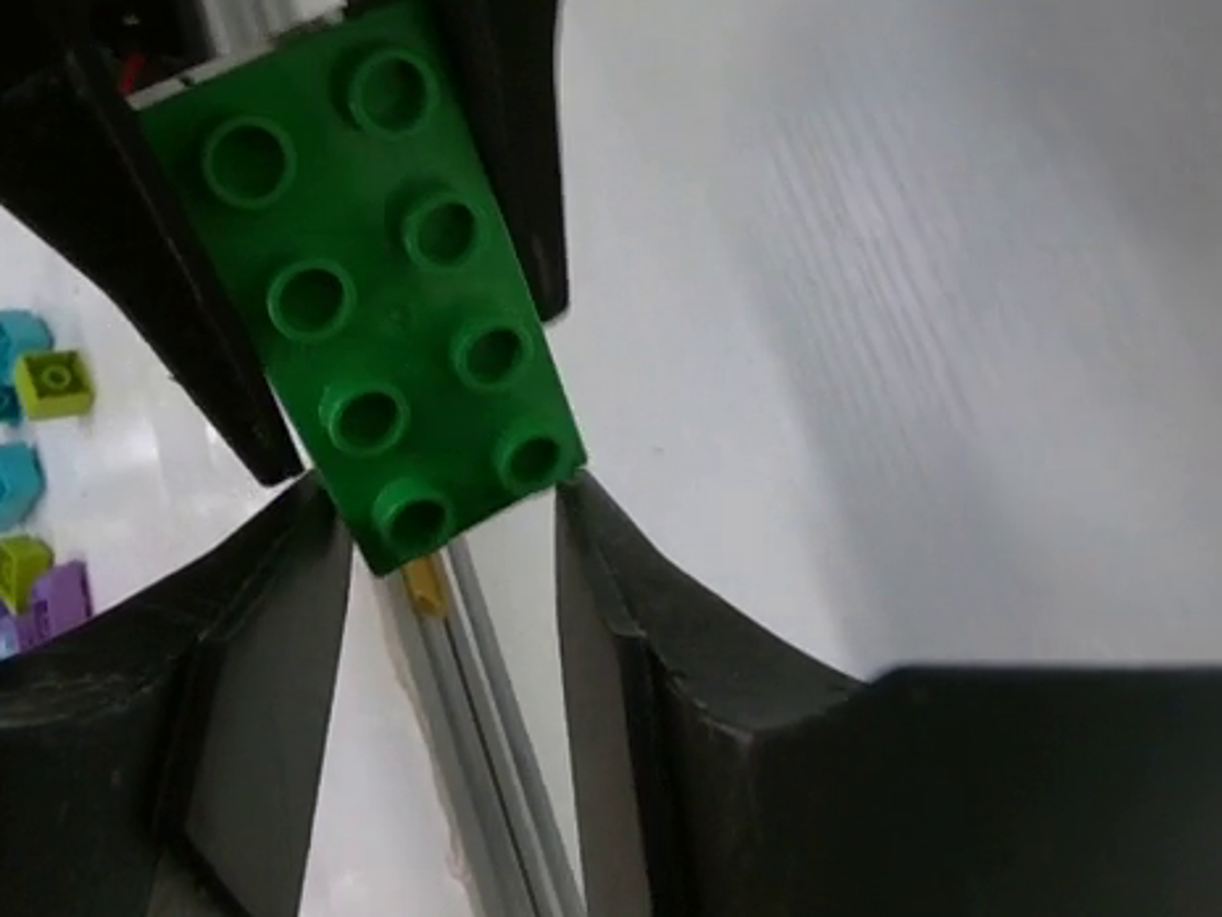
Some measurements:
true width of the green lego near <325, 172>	3 cm
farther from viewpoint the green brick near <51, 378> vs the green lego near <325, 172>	The green brick
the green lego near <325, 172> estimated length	6 cm
